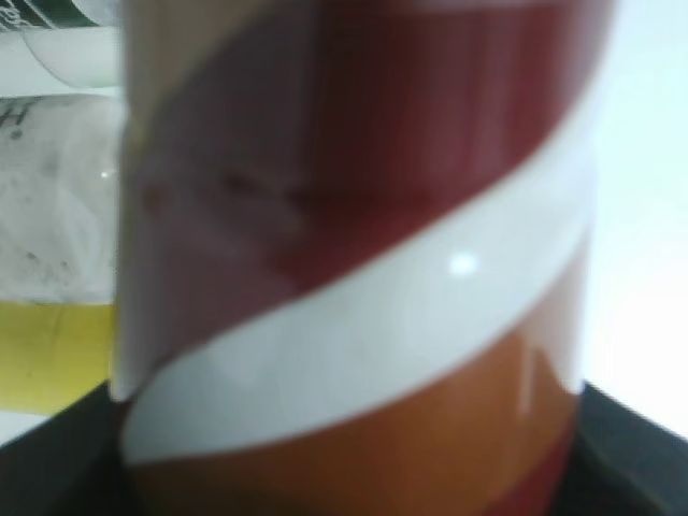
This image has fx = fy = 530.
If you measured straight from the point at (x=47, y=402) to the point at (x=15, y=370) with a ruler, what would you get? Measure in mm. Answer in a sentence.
The distance of the point at (x=47, y=402) from the point at (x=15, y=370) is about 16 millimetres.
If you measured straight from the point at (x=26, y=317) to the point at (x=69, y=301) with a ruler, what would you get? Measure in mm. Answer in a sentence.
The distance of the point at (x=26, y=317) from the point at (x=69, y=301) is about 87 millimetres.
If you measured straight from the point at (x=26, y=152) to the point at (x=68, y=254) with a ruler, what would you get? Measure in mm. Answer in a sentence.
The distance of the point at (x=26, y=152) from the point at (x=68, y=254) is about 24 millimetres.
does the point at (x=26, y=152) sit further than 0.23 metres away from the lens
no
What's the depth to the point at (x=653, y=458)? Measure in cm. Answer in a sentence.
The depth of the point at (x=653, y=458) is 7 centimetres.
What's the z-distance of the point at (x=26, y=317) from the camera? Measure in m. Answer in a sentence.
The camera sees the point at (x=26, y=317) at a depth of 0.20 metres.
